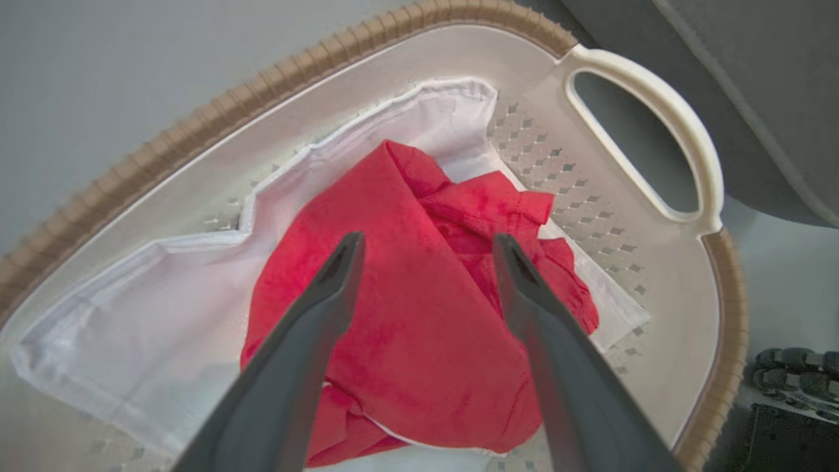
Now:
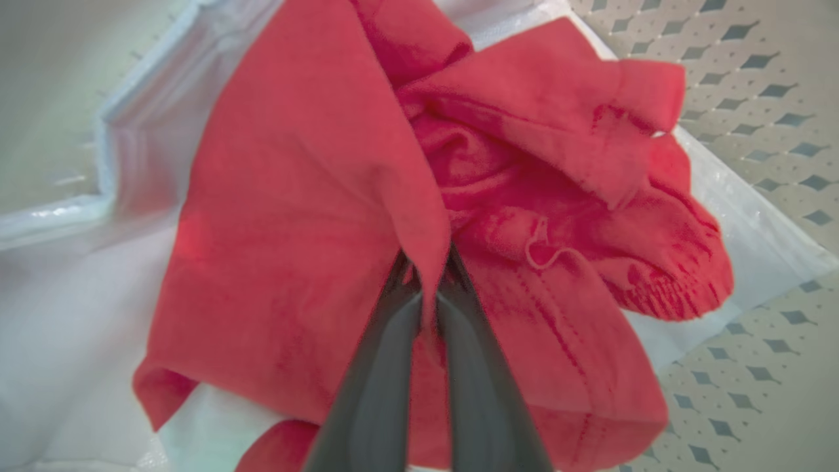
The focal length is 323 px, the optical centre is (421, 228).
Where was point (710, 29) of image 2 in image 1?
[568, 179]
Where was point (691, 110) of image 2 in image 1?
[569, 222]
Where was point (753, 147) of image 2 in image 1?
[603, 245]
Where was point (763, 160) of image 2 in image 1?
[609, 254]
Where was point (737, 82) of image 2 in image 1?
[586, 208]
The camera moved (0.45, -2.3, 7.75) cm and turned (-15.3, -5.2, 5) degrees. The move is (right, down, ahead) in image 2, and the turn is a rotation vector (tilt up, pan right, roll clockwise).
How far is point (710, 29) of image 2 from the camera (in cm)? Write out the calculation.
Match in image 1: (568, 179)
Lens distortion: too large to triangulate
Depth by eye ≈ 11.6 cm
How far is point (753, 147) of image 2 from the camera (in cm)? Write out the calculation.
Match in image 1: (603, 245)
Lens distortion: too large to triangulate
Depth by eye ≈ 13.3 cm
